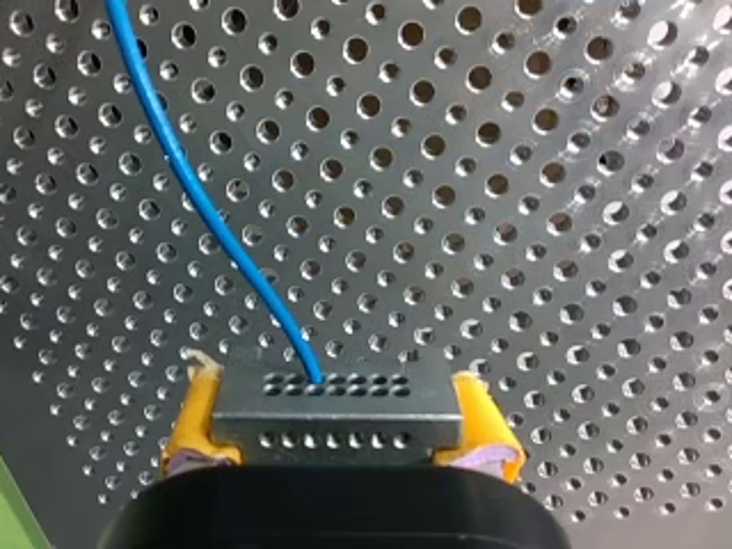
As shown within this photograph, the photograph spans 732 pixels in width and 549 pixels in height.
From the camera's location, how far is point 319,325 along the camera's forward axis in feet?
0.983

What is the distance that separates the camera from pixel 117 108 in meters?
0.267

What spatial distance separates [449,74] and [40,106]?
161 mm

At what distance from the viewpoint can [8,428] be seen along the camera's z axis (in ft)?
1.142

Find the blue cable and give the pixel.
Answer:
[207, 218]

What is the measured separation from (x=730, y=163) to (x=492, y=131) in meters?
0.083

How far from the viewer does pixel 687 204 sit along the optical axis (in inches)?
10.26

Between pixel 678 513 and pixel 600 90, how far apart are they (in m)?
0.201

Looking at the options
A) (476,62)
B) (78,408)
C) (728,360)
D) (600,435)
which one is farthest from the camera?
(78,408)

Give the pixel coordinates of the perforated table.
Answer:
(584,229)

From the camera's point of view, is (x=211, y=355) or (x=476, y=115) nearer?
(x=476, y=115)

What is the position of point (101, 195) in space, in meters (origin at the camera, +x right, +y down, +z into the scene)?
(-0.110, -0.033, 0.283)

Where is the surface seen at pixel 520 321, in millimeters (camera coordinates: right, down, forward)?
(64, 20, 292)

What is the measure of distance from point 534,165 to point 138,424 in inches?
8.79

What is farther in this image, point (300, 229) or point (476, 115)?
point (300, 229)

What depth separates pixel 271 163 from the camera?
26.9 cm

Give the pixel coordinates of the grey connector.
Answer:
(332,426)

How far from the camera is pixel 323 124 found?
0.266 m

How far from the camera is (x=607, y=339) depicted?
288mm

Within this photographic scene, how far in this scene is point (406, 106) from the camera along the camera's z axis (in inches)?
10.03
